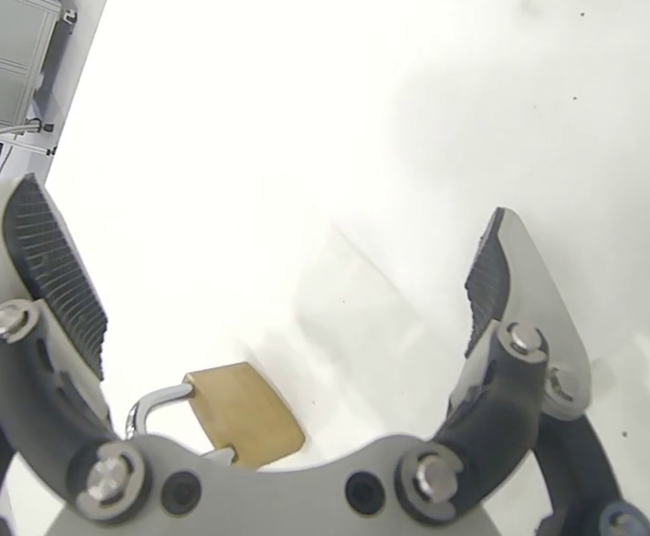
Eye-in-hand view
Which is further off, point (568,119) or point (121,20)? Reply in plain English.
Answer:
The farther one is point (121,20).
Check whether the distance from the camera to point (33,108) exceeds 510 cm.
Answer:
no
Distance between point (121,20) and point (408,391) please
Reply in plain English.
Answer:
The distance is about 33.3 cm.
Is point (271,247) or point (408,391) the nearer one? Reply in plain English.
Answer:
Point (408,391) is closer.
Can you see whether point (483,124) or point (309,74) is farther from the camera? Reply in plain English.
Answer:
It's point (309,74).
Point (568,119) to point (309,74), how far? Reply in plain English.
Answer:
About 10.4 cm, straight-line.
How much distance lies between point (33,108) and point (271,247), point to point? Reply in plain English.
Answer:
About 387.0 cm apart.
